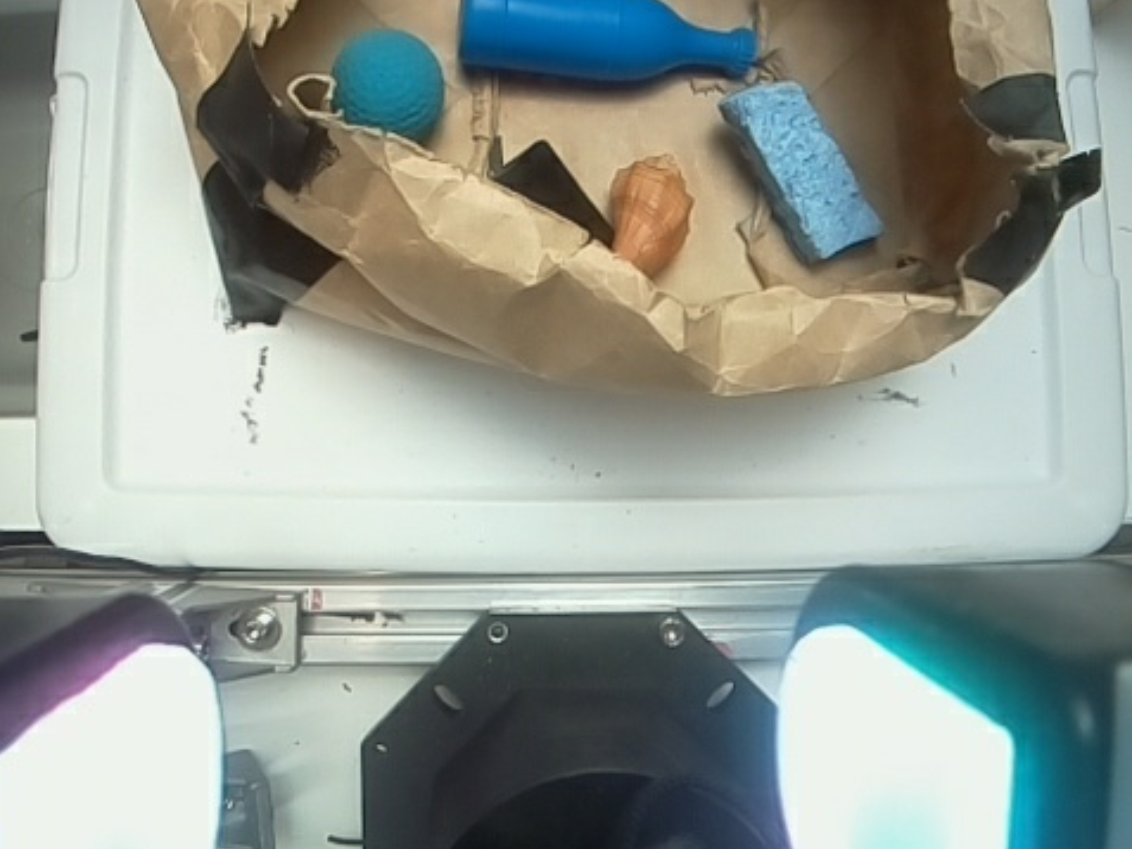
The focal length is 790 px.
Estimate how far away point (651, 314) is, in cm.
18.8
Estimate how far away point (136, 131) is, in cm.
29.5
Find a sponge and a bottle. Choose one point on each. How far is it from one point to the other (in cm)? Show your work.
Sponge: pixel (798, 171), depth: about 27.0 cm
Bottle: pixel (596, 27), depth: about 27.3 cm
Gap in the image plane: about 8.7 cm
Depth gap = 27.3 - 27.0 = 0.3 cm
Distance = sqrt(gap in the image plane^2 + depth gap^2) = sqrt(8.7^2 + 0.3^2) = 8.7 cm
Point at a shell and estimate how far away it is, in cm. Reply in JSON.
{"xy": [649, 214], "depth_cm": 27.1}
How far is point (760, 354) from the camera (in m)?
0.194
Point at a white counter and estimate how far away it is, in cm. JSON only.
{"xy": [563, 439], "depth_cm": 28.5}
